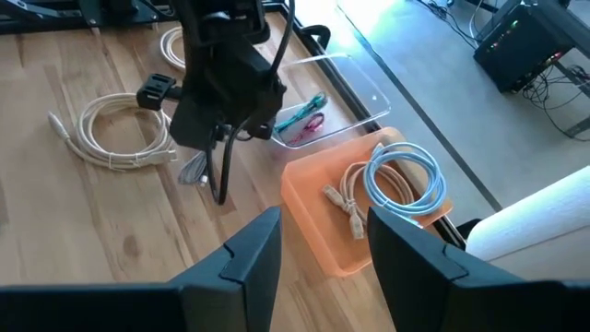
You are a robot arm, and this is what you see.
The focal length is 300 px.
is the orange tray @ <318, 207> closer than 1 m to the camera
Yep.
Kindly provide the distance between the orange tray @ <318, 207> and the point at <414, 101>.
Roughly 1.88 m.
I'm wondering how far the point at <434, 135> is from the point at <381, 73>.
Roughly 0.60 m.
Tell me the distance from the camera to the point at <414, 101>.
Roughly 2.14 m.
